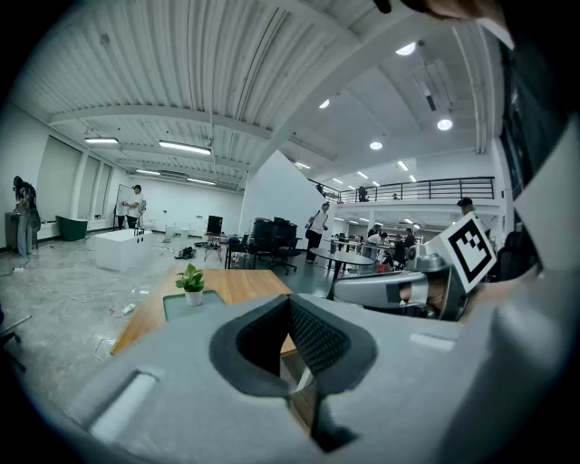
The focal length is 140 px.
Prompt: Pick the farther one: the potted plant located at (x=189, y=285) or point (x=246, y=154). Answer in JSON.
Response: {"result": "point (x=246, y=154)"}

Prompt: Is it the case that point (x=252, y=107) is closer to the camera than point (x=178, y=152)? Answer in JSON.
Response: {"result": true}

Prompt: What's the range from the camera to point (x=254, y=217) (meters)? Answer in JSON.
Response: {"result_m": 3.83}

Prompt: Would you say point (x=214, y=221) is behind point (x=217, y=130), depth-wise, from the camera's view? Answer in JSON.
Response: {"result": true}

